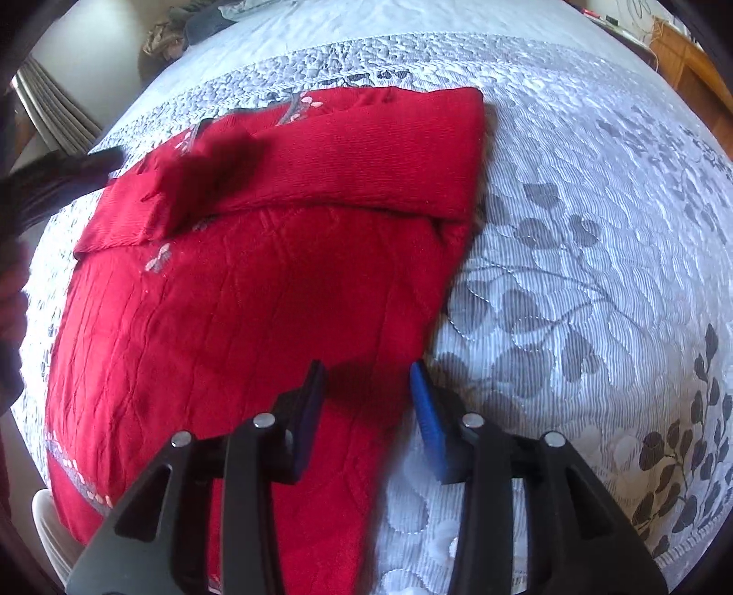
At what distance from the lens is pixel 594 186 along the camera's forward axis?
0.134 metres

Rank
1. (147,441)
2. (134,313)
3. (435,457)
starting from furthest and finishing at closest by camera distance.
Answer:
(134,313), (147,441), (435,457)

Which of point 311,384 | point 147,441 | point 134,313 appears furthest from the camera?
point 134,313

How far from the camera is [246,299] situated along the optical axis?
0.514ft

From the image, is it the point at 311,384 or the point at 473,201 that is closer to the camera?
the point at 311,384

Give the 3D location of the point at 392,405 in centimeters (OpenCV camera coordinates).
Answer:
(1.1, 4.6, 11.8)

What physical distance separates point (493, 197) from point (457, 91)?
4.41 inches

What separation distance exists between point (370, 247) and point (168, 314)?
14.8 cm

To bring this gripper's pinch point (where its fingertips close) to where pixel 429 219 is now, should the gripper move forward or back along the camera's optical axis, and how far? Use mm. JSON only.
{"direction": "forward", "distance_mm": 23}

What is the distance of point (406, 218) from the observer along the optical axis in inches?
6.14

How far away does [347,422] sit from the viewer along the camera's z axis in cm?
11.8

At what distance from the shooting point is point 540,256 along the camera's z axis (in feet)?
0.423

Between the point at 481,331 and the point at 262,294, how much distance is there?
0.394ft

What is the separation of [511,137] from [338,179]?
136 millimetres

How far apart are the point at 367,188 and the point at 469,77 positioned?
0.207m

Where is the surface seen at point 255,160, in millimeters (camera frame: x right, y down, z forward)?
(-94, -117, 201)

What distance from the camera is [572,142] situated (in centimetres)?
15.2

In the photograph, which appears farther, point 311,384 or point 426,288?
point 426,288

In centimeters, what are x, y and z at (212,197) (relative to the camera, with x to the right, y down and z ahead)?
(-12.7, -8.5, 19.4)

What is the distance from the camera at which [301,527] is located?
98mm

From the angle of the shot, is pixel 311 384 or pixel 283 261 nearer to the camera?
pixel 311 384

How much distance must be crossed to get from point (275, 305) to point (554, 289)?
150 mm

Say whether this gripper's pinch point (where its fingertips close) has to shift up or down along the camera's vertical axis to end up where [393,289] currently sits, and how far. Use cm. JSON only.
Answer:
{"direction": "up", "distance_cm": 4.2}

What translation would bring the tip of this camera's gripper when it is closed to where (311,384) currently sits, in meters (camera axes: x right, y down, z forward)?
(-0.022, -0.005, -0.027)

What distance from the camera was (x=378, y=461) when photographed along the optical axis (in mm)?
109

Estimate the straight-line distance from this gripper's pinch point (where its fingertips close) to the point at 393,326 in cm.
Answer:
2.7

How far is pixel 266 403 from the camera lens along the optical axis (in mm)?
127
